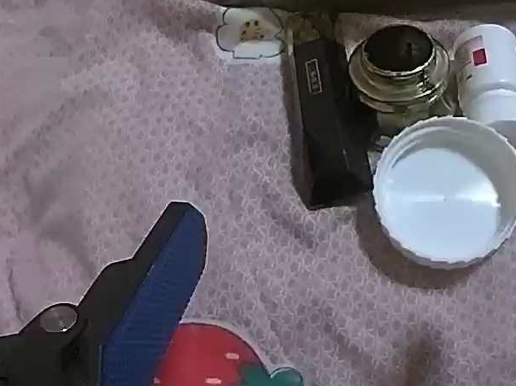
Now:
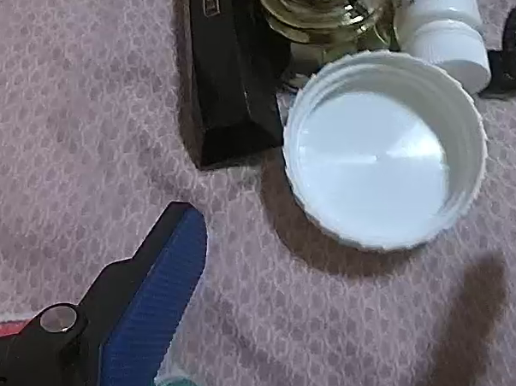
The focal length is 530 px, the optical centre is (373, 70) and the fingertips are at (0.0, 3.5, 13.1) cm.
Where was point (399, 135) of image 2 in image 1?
[462, 180]
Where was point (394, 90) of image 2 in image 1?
[457, 146]
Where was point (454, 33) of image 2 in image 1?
[504, 100]
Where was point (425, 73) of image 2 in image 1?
[480, 131]
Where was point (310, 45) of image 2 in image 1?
[392, 114]
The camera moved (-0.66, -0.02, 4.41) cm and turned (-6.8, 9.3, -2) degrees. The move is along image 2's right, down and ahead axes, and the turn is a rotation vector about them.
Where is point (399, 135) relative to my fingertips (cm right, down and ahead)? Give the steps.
Match in image 1: (462, 180)
Lens distortion: too large to triangulate
Estimated depth ≈ 13.6 cm
Right of the camera = (x - centre x) · depth / focal length = (399 - 373) · 13.6 / 530 = 0.7 cm
Down from the camera = (y - centre y) · depth / focal length = (135 - 70) · 13.6 / 530 = 1.7 cm
From the fingertips = (right, down, depth) - fingertips = (0.7, 1.7, 13.6) - (0.0, 3.5, 13.1) = (0.7, -1.8, 0.5) cm
Would closing now pinch that exact spot? maybe
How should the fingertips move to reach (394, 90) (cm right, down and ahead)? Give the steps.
Match in image 1: (457, 146)
Lens distortion: too large to triangulate
Estimated depth ≈ 13.9 cm
Right of the camera = (x - centre x) · depth / focal length = (394 - 373) · 13.9 / 530 = 0.6 cm
Down from the camera = (y - centre y) · depth / focal length = (90 - 70) · 13.9 / 530 = 0.5 cm
From the fingertips = (right, down, depth) - fingertips = (0.6, 0.5, 13.9) - (0.0, 3.5, 13.1) = (0.6, -3.0, 0.8) cm
Would closing now pinch that exact spot? no
